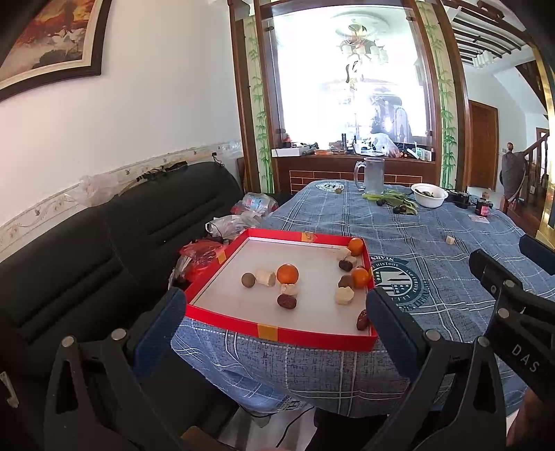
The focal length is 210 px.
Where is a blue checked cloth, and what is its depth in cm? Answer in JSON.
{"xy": [425, 273], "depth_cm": 31.8}
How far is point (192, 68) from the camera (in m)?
1.19
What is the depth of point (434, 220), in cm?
50.2
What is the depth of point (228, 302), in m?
0.29
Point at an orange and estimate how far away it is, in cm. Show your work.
Location: (288, 274)
Edges: (276, 273), (298, 273)
Apparent span = 298 - 276 = 22 px
Real span: about 3.3 cm
Depth = focal length * real span / apparent span = 210 * 3.3 / 22 = 31.5 cm
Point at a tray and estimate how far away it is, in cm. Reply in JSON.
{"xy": [218, 299], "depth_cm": 29.9}
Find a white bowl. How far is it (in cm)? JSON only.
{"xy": [440, 194], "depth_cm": 59.7}
